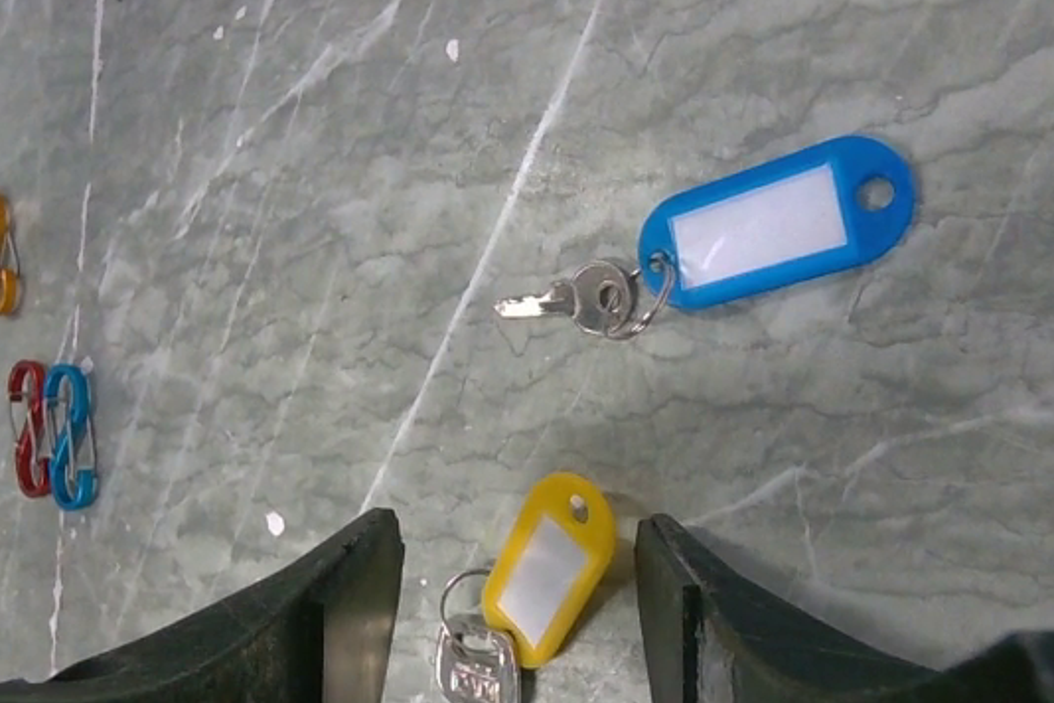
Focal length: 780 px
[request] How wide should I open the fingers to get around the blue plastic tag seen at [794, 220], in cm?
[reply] 2.2 cm
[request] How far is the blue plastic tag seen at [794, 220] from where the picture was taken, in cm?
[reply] 13.5 cm
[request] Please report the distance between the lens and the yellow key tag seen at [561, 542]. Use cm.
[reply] 15.4 cm
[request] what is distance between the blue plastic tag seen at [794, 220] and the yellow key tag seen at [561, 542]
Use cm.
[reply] 7.4 cm
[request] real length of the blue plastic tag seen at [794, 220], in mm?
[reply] 49 mm
